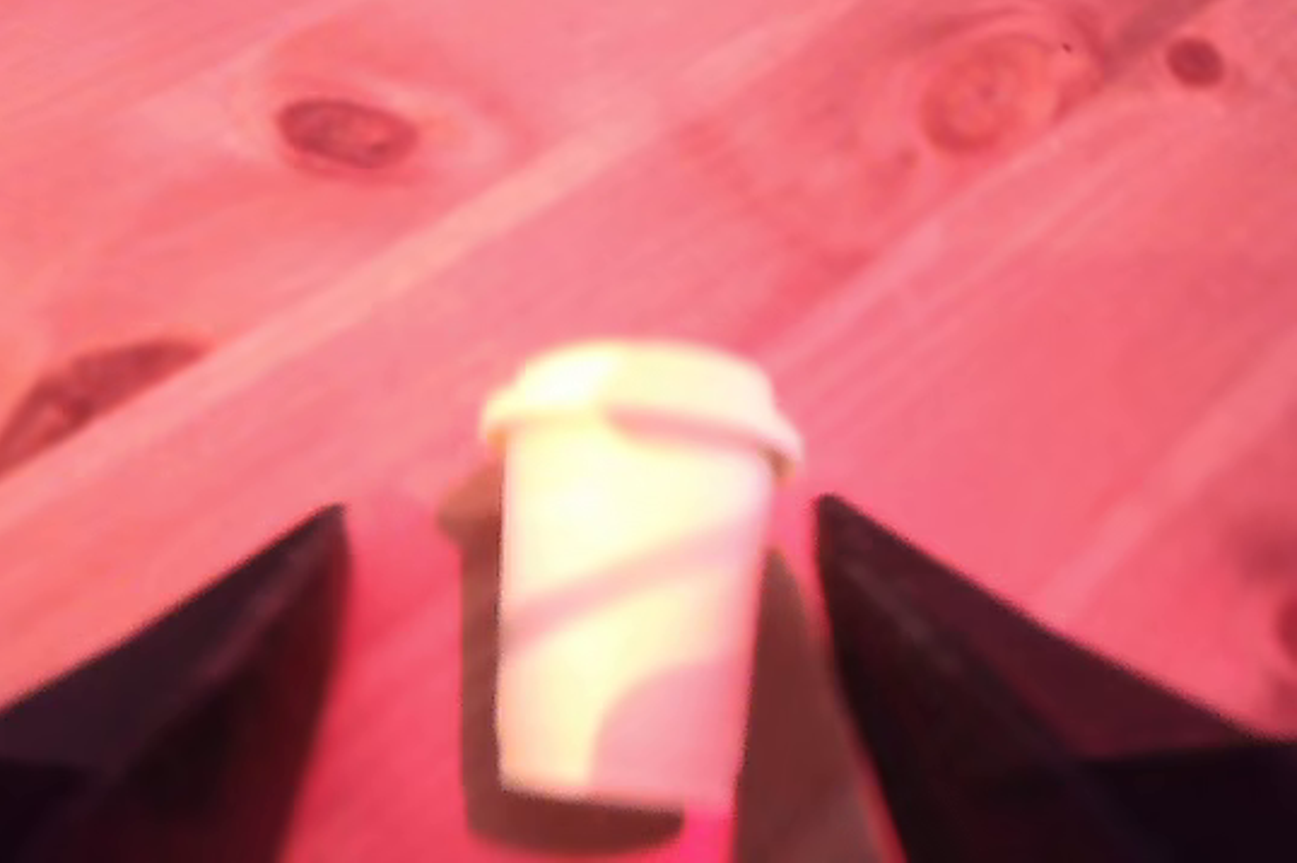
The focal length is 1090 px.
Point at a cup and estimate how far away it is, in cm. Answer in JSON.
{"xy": [647, 451], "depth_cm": 10.9}
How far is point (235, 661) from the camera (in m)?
0.098
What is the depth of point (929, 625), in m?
0.098
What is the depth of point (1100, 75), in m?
0.191
